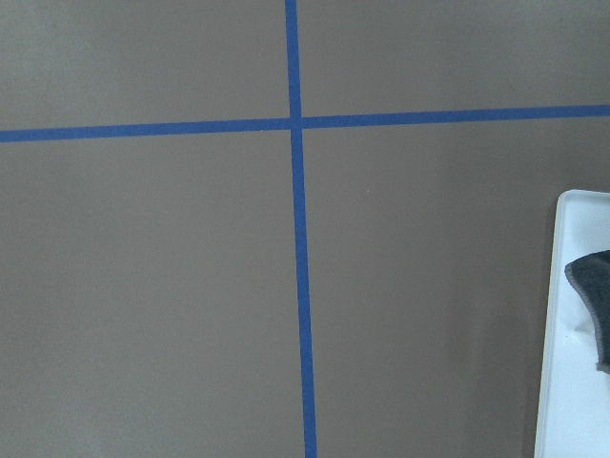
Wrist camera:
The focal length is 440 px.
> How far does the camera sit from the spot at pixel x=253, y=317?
around 36.9 centimetres
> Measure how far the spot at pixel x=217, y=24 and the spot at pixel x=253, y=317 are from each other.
around 24.8 centimetres
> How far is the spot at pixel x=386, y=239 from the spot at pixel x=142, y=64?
around 25.2 centimetres
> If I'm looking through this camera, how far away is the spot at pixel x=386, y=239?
around 37.3 centimetres
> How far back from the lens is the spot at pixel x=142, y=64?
around 37.2 centimetres
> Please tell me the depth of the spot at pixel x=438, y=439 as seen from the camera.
around 37.0 centimetres
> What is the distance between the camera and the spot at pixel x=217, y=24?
around 37.4 centimetres
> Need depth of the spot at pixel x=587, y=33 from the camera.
around 38.3 centimetres
